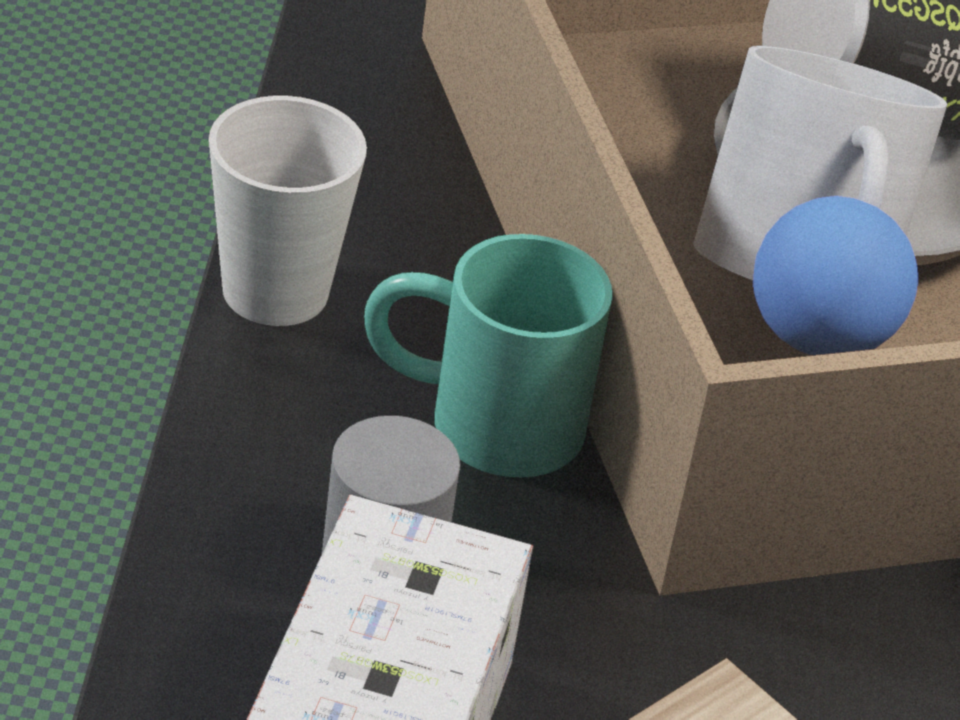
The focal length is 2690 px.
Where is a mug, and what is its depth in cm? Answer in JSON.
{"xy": [813, 148], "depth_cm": 115.4}
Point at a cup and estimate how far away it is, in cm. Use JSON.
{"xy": [282, 224], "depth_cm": 116.9}
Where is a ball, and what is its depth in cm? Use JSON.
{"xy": [835, 276], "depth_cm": 107.0}
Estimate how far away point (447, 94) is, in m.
1.363
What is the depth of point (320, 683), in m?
0.971
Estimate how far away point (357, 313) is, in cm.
123.1
